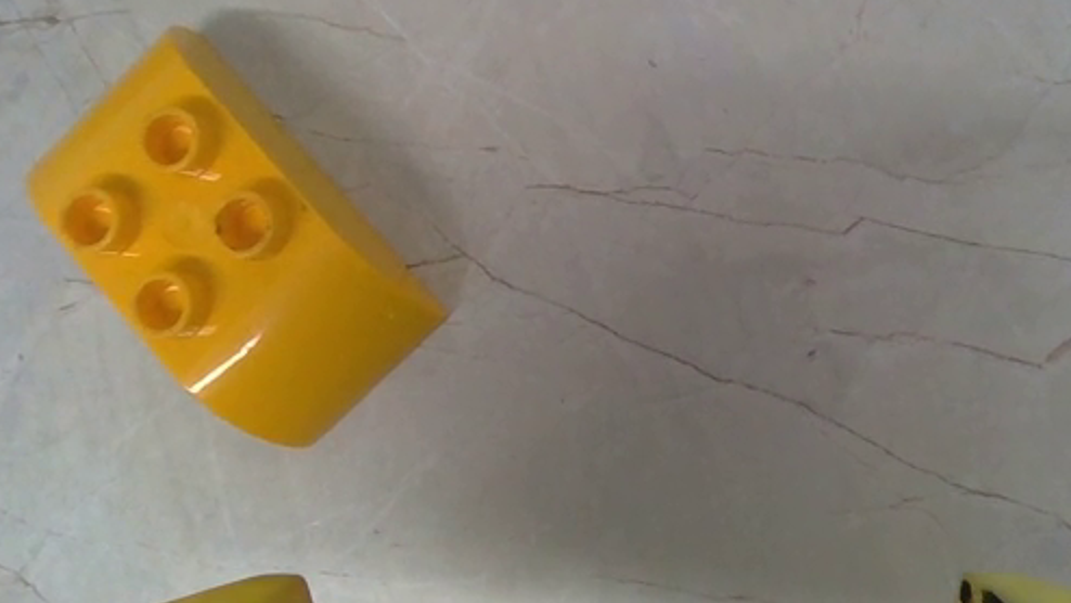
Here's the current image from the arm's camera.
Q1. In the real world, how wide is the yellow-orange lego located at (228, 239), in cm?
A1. Around 3.4 centimeters across.

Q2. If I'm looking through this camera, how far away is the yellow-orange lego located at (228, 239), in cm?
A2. I'd say 11.6 centimeters.

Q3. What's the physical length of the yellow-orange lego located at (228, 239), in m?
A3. It's about 0.058 meters long.

